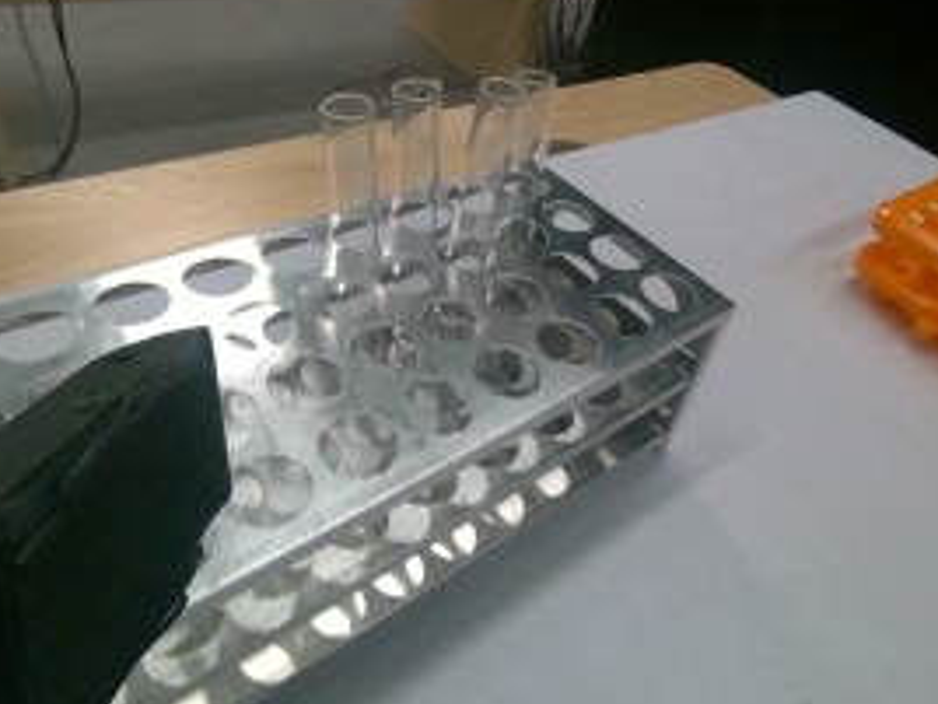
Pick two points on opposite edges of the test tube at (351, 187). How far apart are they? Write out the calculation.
Real size ≈ 4.9 cm
Edge pixels: (347, 92), (354, 257)
Apparent size = √((354 − 347)² + (257 − 92)²) = 165 px
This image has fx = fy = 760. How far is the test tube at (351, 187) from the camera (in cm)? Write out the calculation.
Distance from the camera = focal length × real size / apparent size = 760 × 4.9 / 165 = 22.6 cm
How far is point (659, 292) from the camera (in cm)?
30.5
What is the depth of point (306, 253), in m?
0.23
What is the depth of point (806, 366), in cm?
35.2
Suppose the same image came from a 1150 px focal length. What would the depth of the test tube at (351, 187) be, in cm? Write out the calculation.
Distance from the camera = focal length × real size / apparent size = 1150 × 4.9 / 165 = 34.2 cm
